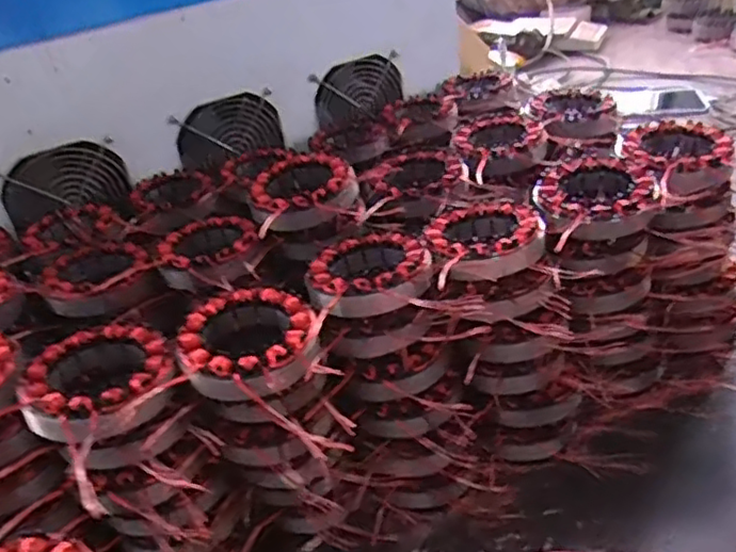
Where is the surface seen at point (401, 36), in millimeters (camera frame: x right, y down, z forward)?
(39, -277, 768)

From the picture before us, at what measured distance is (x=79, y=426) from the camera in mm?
366

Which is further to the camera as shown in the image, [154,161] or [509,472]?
[154,161]

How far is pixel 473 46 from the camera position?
122.4 cm

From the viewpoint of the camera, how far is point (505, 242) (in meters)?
0.460

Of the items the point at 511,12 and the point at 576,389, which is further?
the point at 511,12

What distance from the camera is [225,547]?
46.4 cm

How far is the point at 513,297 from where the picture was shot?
461 millimetres

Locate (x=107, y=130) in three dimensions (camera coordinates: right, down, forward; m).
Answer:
(-0.251, -0.140, 0.639)

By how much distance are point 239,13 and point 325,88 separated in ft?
0.420

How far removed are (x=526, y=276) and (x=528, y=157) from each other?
6.73 inches

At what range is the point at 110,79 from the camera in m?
0.621

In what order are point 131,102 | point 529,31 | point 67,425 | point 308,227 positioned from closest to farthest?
1. point 67,425
2. point 308,227
3. point 131,102
4. point 529,31

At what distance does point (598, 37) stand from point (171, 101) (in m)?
1.116

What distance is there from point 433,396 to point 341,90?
409mm

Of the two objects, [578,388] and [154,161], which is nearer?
[578,388]

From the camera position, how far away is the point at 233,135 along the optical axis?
0.705m

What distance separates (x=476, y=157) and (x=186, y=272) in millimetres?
279

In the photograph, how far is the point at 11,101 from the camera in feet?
1.923

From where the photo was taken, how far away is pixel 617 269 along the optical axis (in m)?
0.491

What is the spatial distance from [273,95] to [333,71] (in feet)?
0.244

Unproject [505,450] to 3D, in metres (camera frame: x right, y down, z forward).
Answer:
(0.107, 0.136, 0.517)

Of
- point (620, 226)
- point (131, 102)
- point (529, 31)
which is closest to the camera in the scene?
point (620, 226)
